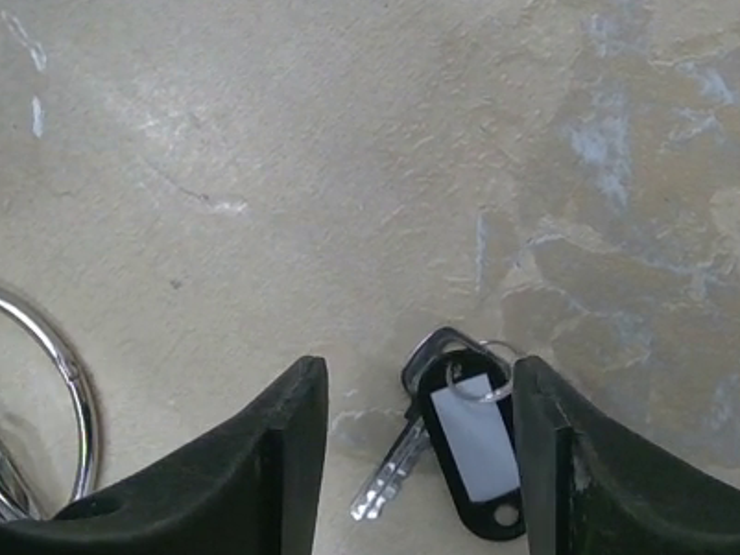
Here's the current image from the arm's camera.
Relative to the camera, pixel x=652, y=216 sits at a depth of 17.2 cm.
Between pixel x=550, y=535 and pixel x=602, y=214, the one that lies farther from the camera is pixel x=602, y=214.
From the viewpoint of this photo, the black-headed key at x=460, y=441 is 17.6 cm away.
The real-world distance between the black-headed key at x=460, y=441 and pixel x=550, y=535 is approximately 7.4 cm.
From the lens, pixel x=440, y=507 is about 17.8 cm away.
